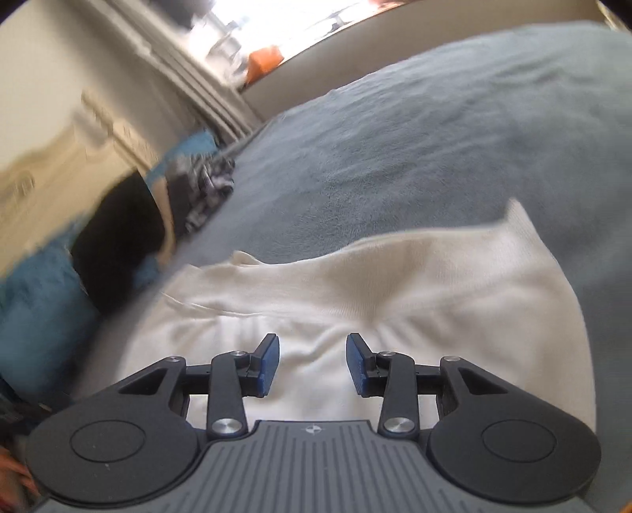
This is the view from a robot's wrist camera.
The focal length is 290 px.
Query: How far away from the viewer does the spot at pixel (243, 194) sit? Use a full sentence.
Result: The spot at pixel (243, 194) lies at roughly 53.2 centimeters from the camera.
Query: Distance of the spot at pixel (518, 115) relative to the spot at pixel (384, 360)? Use a full sentence.
Result: Taking depth into account, the spot at pixel (384, 360) and the spot at pixel (518, 115) are 31.6 centimeters apart.
Query: If you measured straight from the spot at pixel (283, 83) to the spot at pixel (314, 67) with a ruler, what would you get? Use a full sentence.
Result: Measured point to point, the spot at pixel (283, 83) and the spot at pixel (314, 67) are 21.6 centimeters apart.
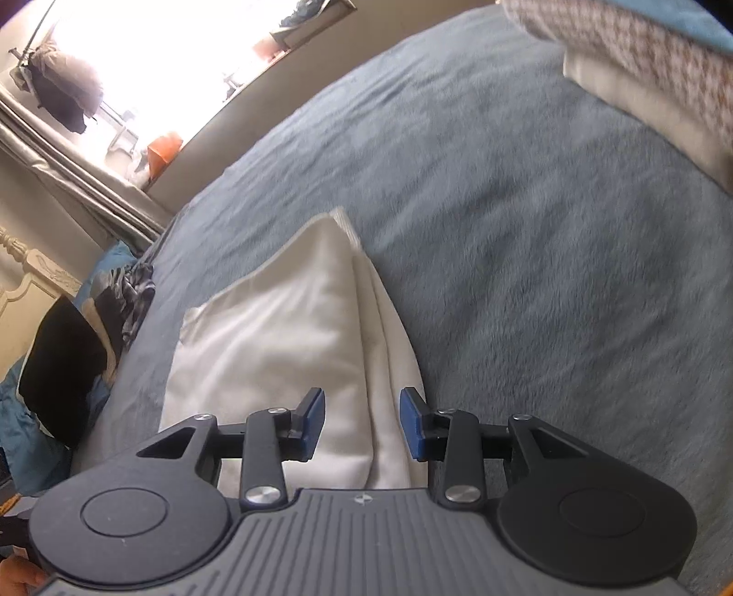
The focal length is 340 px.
Query: How far away from the viewer does the spot at pixel (563, 305) sit? Use a full sentence.
Result: The spot at pixel (563, 305) lies at roughly 14.9 centimeters from the camera.
Query: Distance of the spot at pixel (563, 305) relative to the spot at pixel (182, 248)? Use a full sentence.
Result: Taking depth into account, the spot at pixel (182, 248) and the spot at pixel (563, 305) are 73.3 centimeters apart.
Query: If you measured straight from the spot at pixel (98, 440) to the spot at pixel (193, 90) with a ruler, what would you get? Use a full sentence.
Result: Measured point to point, the spot at pixel (98, 440) and the spot at pixel (193, 90) are 216.1 centimeters apart.
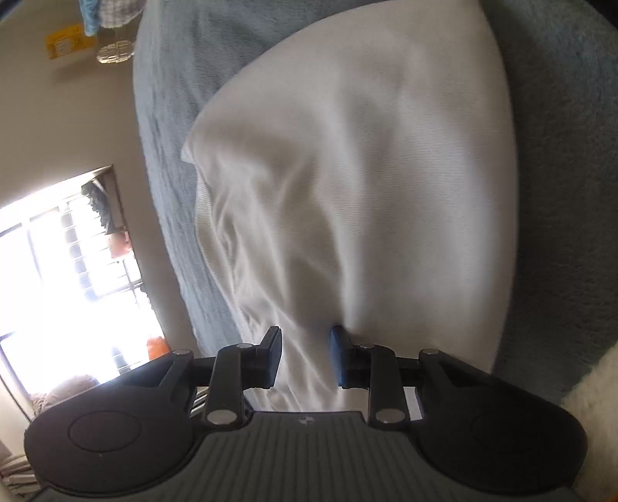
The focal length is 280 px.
Query: How far away from the viewer does the spot at pixel (109, 219) sit? Use a full sentence.
Result: The spot at pixel (109, 219) lies at roughly 128.1 centimeters from the camera.
Query: Distance of the spot at pixel (109, 219) relative to the spot at pixel (123, 337)? Use a full sentence.
Result: Taking depth into account, the spot at pixel (123, 337) and the spot at pixel (109, 219) are 111.9 centimeters apart.
Query: If you measured straight from the spot at pixel (132, 140) to the spot at pixel (79, 171) with a ruler, what would you get? Use a full sentence.
Result: Measured point to point, the spot at pixel (132, 140) and the spot at pixel (79, 171) are 31.8 centimeters apart.
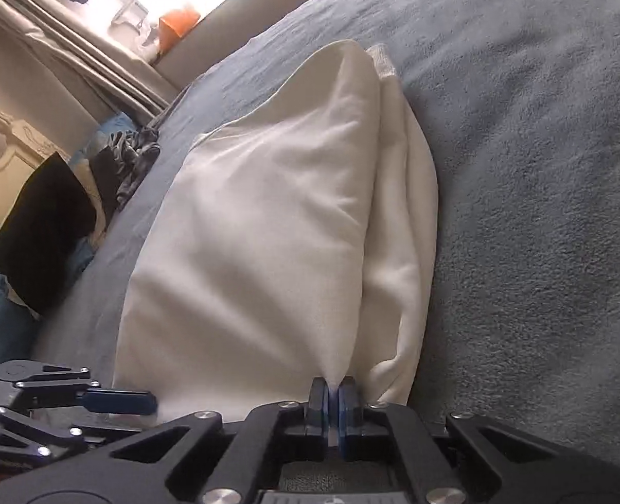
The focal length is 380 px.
Query: How far away from the viewer does the spot at pixel (457, 93) sit? Use a full sentence.
Result: The spot at pixel (457, 93) lies at roughly 22.8 centimeters from the camera.
Query: Distance of the spot at pixel (457, 93) relative to the spot at pixel (586, 171)? Use a full sentence.
Result: Taking depth into account, the spot at pixel (586, 171) and the spot at pixel (457, 93) are 11.6 centimeters apart.
Query: If you measured straight from the spot at pixel (337, 361) to the spot at pixel (515, 350) with a ruler, what would you get? Use a full sentence.
Result: Measured point to point, the spot at pixel (337, 361) and the spot at pixel (515, 350) are 6.7 centimeters apart.
